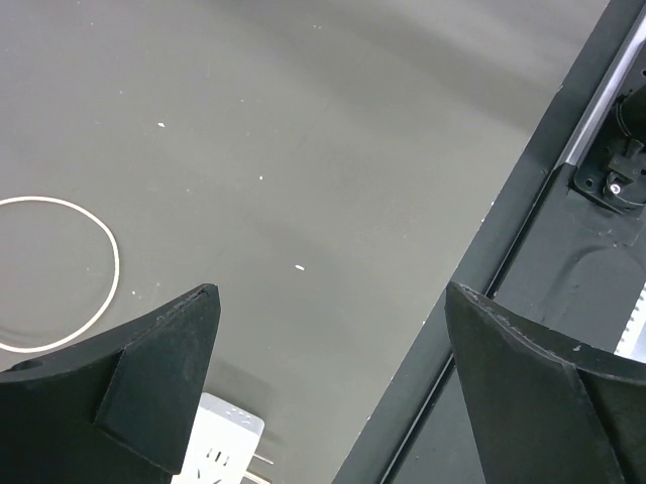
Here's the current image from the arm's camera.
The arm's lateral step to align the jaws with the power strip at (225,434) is 7 centimetres to the left.
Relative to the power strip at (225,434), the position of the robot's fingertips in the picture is higher.
